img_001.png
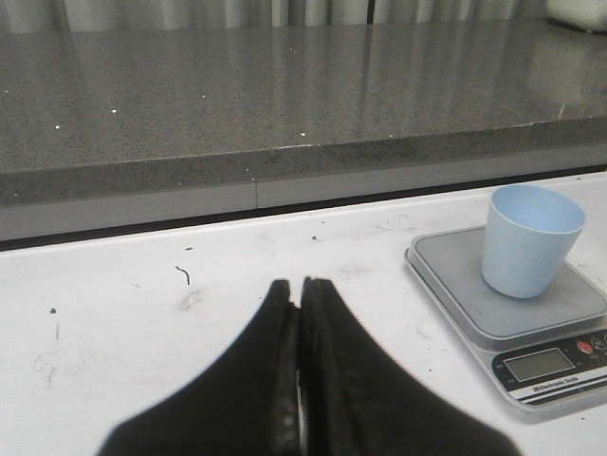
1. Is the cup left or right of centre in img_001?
Right.
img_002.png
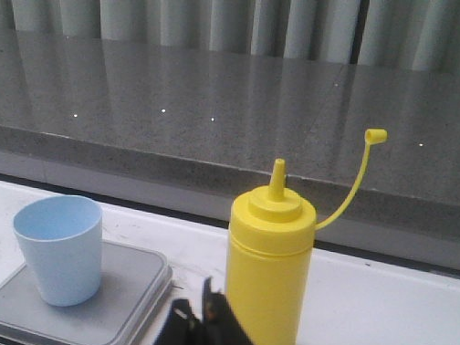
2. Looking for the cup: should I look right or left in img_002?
Left.
